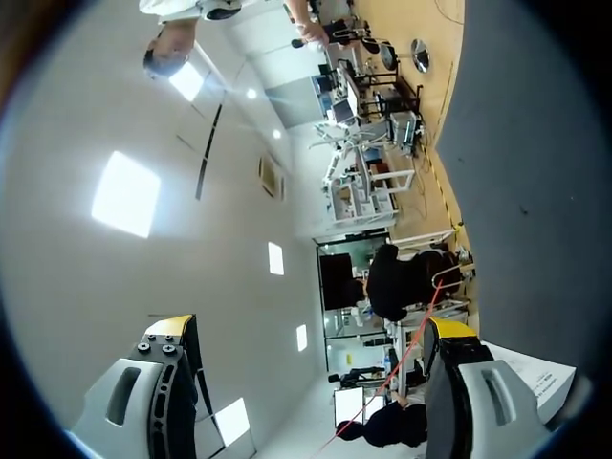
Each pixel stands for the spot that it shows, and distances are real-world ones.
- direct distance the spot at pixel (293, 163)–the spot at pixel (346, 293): 4.69 m
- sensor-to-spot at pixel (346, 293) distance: 1.62 m
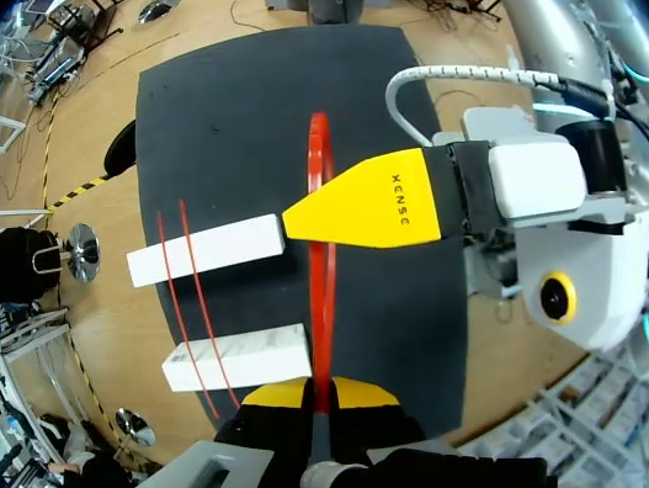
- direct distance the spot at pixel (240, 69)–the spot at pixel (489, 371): 2.22 m
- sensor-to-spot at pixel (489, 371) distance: 1.51 m
